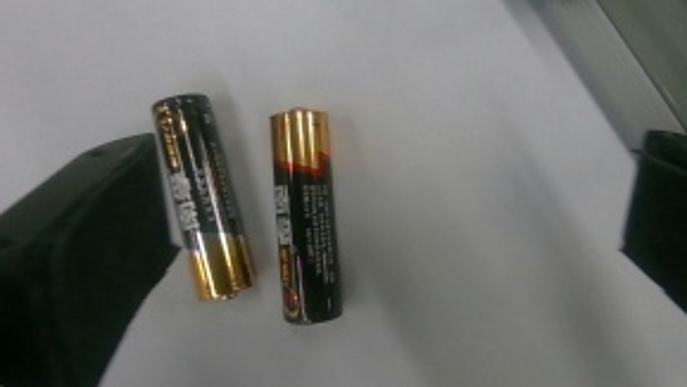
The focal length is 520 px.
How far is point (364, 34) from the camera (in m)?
0.132
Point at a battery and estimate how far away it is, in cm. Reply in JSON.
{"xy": [196, 172], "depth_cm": 12.0}
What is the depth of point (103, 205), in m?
0.074
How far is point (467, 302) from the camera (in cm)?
12.6
